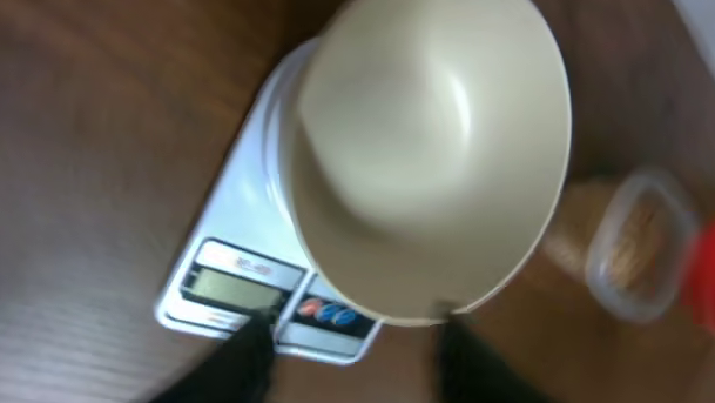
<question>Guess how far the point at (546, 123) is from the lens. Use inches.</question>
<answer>I'd estimate 8.4 in.</answer>
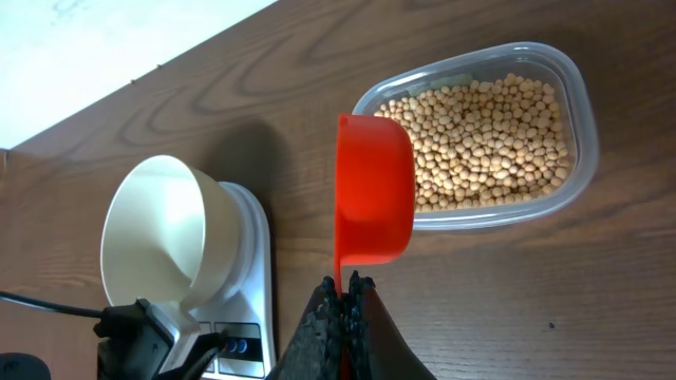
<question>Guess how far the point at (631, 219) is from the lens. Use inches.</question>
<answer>I'd estimate 9.3 in.</answer>
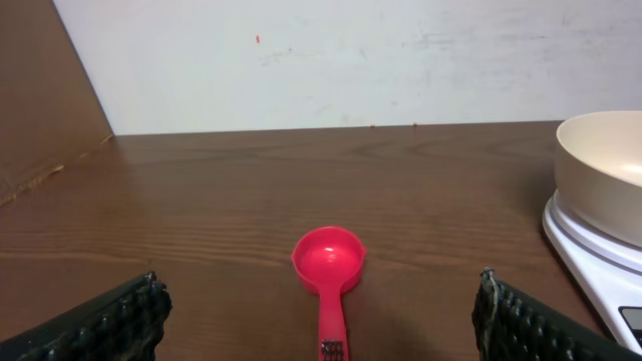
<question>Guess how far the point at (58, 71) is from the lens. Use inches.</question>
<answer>I'd estimate 21.9 in.</answer>
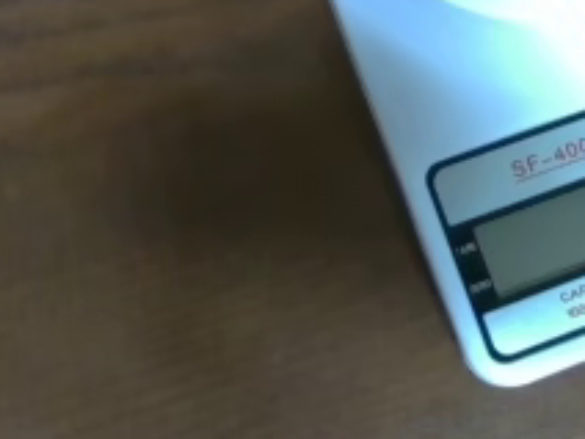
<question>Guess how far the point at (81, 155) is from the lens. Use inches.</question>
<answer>I'd estimate 10.6 in.</answer>
